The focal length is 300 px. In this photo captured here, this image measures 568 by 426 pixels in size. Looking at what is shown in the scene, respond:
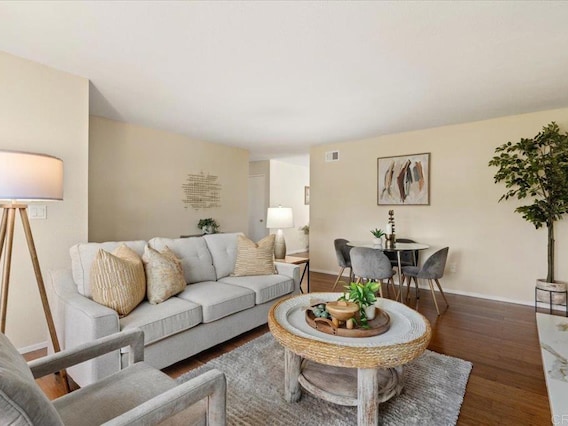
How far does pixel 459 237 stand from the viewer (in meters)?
4.21

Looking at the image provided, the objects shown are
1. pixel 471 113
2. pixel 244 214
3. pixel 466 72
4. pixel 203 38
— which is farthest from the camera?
pixel 244 214

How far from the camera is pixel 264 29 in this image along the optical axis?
6.60 ft

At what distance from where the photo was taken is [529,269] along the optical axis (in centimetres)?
377

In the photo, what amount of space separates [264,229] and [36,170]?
580cm

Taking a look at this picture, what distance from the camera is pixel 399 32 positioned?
6.72ft

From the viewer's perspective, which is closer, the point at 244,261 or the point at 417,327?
the point at 417,327

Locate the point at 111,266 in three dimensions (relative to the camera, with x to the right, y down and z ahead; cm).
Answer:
(-116, 36, 202)

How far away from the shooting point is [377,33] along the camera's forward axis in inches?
80.9

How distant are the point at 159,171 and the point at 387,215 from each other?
361 cm

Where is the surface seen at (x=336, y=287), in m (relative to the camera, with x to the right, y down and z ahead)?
(0.77, 1.09, 4.44)

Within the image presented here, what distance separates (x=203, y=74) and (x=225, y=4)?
0.97m

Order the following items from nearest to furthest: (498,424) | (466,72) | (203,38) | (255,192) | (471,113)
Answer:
(498,424) < (203,38) < (466,72) < (471,113) < (255,192)

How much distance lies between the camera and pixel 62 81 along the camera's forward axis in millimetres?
2637

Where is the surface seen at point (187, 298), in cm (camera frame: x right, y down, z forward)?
(-77, 68, 238)

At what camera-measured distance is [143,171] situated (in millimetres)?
4402

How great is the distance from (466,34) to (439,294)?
3276mm

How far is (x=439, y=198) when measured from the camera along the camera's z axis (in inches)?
172

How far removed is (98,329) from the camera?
68.5 inches

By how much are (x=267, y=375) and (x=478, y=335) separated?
206 centimetres

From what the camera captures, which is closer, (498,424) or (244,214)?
(498,424)

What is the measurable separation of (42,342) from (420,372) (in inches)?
120
